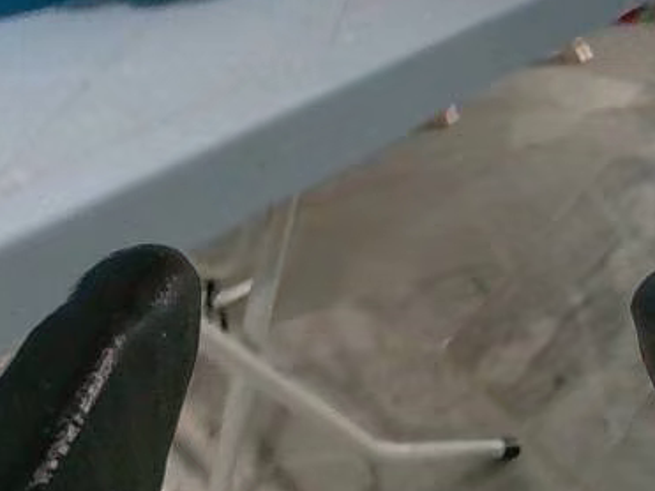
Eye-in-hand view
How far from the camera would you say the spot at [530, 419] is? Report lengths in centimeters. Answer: About 102.7cm
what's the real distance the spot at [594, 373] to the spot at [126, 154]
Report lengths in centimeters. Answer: About 95.0cm
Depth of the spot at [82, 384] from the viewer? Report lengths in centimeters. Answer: About 6.8cm
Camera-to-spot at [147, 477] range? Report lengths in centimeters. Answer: About 8.5cm
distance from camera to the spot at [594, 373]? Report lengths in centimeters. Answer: About 107.4cm
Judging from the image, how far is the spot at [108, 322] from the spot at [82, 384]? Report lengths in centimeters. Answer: About 1.0cm
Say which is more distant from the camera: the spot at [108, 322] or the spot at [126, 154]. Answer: The spot at [126, 154]
